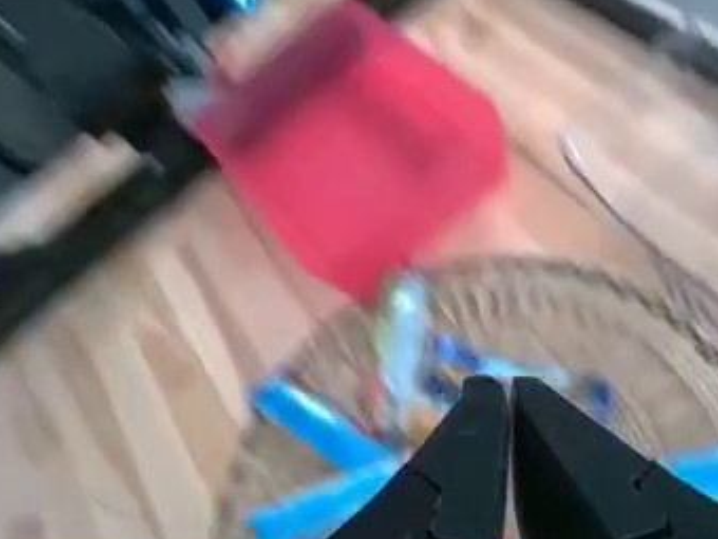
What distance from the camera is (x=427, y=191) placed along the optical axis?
499mm

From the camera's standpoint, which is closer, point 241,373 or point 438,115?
point 241,373

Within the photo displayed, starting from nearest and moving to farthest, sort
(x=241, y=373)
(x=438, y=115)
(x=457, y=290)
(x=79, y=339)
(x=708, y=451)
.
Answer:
(x=708, y=451) < (x=457, y=290) < (x=241, y=373) < (x=438, y=115) < (x=79, y=339)

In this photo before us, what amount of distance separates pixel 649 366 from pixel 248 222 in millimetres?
382

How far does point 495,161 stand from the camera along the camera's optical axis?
0.521 meters

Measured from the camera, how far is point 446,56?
25.29 inches

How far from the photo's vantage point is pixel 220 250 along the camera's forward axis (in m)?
0.649

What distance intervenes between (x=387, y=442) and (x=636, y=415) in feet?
0.547

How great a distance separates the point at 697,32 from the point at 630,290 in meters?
0.223

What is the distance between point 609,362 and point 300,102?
413mm

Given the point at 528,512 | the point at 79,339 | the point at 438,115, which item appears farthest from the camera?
the point at 79,339

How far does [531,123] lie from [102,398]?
43.4 centimetres

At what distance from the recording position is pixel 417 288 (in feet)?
1.664

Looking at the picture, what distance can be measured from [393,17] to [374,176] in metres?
0.196

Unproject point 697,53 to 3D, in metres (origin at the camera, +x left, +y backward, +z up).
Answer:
(-0.261, -0.503, 0.167)

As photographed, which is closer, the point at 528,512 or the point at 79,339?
the point at 528,512

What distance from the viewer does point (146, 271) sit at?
678mm

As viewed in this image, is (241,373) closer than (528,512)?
No

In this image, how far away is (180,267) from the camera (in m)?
0.660

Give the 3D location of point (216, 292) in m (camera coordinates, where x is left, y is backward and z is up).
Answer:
(0.122, -0.624, -0.021)

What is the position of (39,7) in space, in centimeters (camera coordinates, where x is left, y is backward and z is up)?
(25.0, -58.9, 20.7)

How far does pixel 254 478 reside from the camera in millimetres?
506

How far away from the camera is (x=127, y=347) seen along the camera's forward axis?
2.096 feet
